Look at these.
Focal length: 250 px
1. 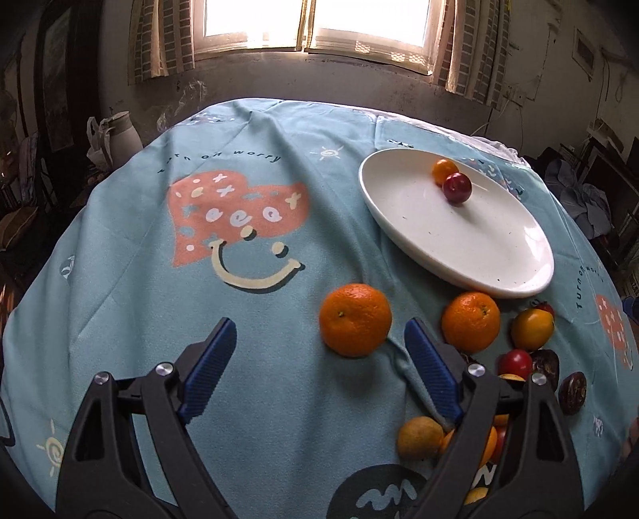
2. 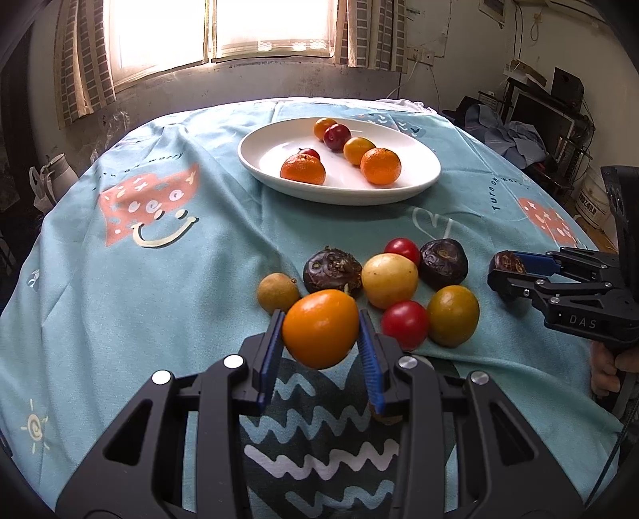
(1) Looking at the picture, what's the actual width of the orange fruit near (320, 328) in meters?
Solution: I'd estimate 0.035 metres.
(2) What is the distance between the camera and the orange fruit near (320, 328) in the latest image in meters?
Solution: Its depth is about 0.097 metres.
